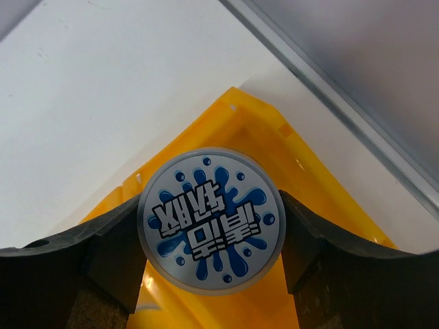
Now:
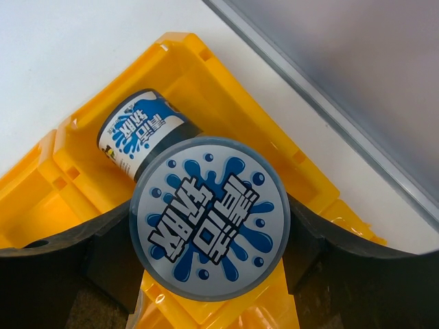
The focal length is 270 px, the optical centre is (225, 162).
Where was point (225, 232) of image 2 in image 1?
moved
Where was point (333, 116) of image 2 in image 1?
[402, 168]
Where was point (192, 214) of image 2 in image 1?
moved
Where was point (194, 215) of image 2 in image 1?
moved
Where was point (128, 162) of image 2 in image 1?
hidden
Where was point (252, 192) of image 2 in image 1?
moved
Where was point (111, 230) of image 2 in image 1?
on the gripper
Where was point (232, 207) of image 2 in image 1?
moved
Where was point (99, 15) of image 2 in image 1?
[158, 57]
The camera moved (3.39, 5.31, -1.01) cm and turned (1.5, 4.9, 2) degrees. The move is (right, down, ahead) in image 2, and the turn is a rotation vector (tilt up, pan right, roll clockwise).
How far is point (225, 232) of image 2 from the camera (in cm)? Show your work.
Match in image 1: it moved, so can't triangulate
Depth by eye ~ 9.9 cm
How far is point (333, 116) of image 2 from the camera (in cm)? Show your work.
Match in image 1: (402, 168)
Lens distortion: small
With the camera's turn undone = (402, 168) rotated by (-1.5, -4.9, -2) degrees = (371, 169)
Parallax in y = 169 - 116 = 53 px
Pixels from centre = 169 - 162 = 7 px
Depth = (focal length * move down - pixels from centre * move ahead) / parallax = (270 * 5.31 - 7 * (-1.01)) / 53 = (1433.7 - (-7.07)) / 53 = 1440.77 / 53 = 27.2 cm
